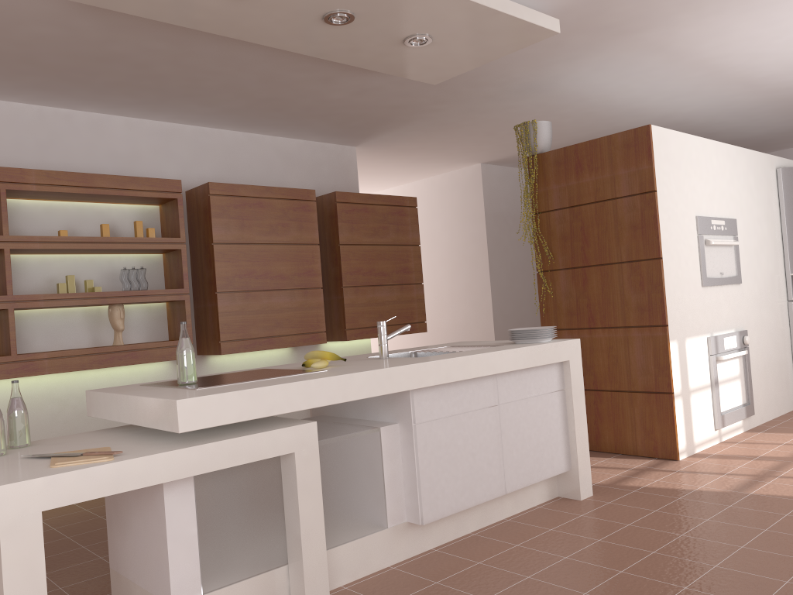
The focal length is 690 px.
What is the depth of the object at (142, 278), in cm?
453.5
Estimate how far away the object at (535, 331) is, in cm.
349.8
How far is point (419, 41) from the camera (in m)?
3.421
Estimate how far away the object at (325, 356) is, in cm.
292.1
